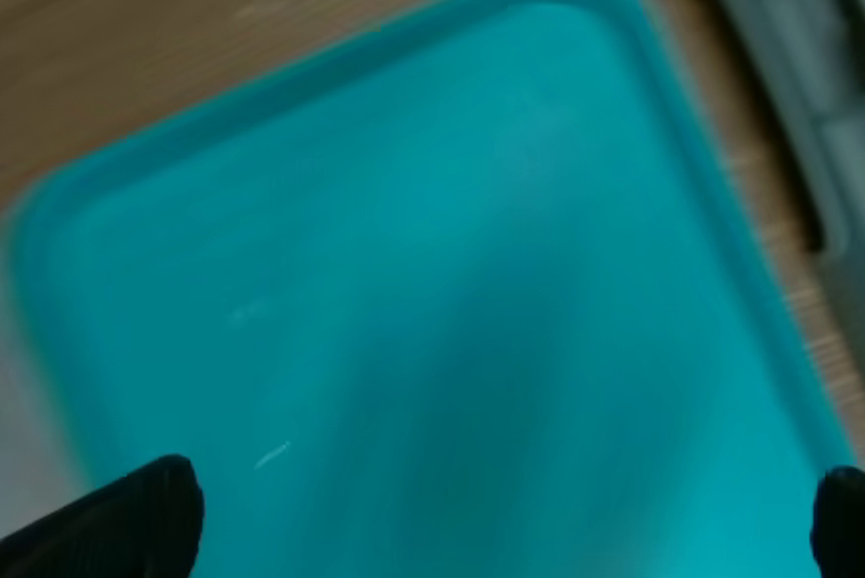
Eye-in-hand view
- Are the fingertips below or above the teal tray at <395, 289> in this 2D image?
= below
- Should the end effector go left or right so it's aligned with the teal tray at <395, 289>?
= left
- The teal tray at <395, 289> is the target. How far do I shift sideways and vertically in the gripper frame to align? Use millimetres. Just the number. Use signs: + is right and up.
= (-51, -64)
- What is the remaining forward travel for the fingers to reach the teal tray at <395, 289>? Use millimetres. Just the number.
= 183
